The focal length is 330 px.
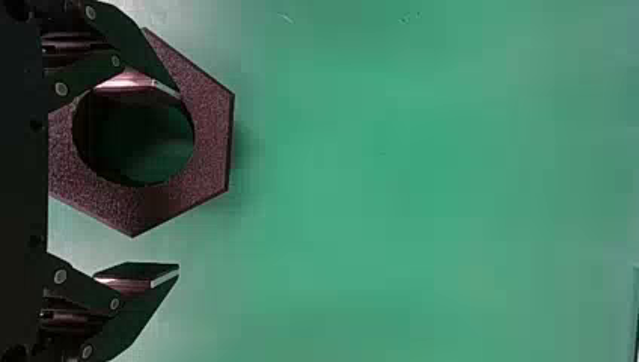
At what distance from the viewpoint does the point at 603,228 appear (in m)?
0.38

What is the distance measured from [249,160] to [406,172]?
0.16m

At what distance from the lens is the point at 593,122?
370 millimetres

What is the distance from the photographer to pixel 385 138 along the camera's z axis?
330 millimetres

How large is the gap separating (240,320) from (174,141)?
17.9 centimetres

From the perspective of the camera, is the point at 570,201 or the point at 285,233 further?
the point at 570,201

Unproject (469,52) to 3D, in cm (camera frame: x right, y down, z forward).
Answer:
(15.7, -14.0, 34.2)

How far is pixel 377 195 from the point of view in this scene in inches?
13.03

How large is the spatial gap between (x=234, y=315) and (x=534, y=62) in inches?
16.19

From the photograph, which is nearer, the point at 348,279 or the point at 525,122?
the point at 348,279

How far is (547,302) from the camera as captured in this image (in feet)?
1.22

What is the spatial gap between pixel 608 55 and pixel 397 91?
259 millimetres

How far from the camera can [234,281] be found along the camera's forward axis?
308mm

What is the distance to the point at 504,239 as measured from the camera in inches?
14.12

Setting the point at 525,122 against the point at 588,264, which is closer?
the point at 525,122

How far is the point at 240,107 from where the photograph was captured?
0.996ft

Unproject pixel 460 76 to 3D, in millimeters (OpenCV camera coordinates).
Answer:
(147, -114, 342)
